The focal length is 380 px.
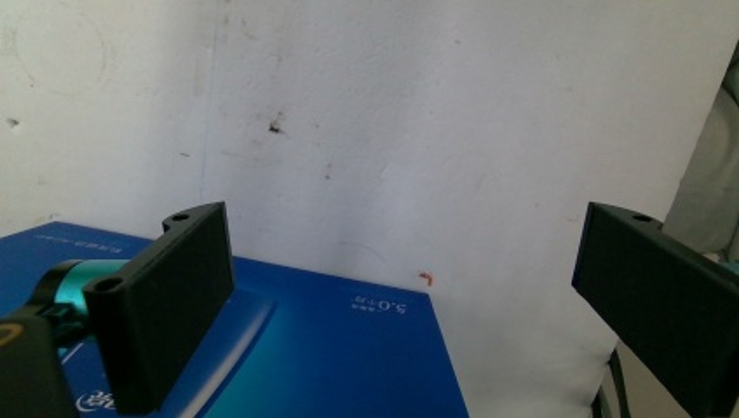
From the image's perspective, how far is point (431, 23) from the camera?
21.4 centimetres

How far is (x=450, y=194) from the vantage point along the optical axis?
23.8 centimetres

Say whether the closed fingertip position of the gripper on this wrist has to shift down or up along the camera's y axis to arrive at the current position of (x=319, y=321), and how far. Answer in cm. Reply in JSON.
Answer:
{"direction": "down", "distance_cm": 5.0}

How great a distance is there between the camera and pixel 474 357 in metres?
0.266

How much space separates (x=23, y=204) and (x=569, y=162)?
0.342m

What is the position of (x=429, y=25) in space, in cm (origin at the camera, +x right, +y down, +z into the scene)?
(3.4, -10.4, 21.4)

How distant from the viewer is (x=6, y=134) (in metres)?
0.225

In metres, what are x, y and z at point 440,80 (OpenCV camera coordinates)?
(0.041, -0.075, 0.221)

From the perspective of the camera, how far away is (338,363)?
0.166 meters

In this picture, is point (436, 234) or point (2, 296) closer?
point (2, 296)

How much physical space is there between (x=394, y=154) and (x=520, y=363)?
0.572 ft

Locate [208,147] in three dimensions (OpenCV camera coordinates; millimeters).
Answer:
(-98, -38, 228)

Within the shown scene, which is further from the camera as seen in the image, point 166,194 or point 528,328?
point 528,328

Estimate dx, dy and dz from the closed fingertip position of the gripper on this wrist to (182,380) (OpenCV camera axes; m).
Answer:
(-0.079, 0.056, 0.025)

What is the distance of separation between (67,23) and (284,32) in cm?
12.2

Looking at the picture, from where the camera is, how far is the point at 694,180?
0.355 meters

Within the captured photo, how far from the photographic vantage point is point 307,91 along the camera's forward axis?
0.221 meters

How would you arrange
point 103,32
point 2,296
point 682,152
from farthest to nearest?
point 682,152
point 103,32
point 2,296

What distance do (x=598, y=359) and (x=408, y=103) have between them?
0.226m

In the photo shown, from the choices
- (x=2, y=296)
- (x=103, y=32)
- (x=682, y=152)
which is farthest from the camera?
(x=682, y=152)

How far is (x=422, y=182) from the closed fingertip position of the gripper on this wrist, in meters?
0.126

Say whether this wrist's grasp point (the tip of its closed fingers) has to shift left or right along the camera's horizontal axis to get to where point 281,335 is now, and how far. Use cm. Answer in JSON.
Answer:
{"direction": "left", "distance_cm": 5.1}

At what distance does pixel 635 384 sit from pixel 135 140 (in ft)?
1.234

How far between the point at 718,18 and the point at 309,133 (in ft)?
0.802

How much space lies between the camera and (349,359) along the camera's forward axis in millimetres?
170

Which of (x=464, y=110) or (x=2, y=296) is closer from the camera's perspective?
(x=2, y=296)

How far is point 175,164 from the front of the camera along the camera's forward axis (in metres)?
0.230
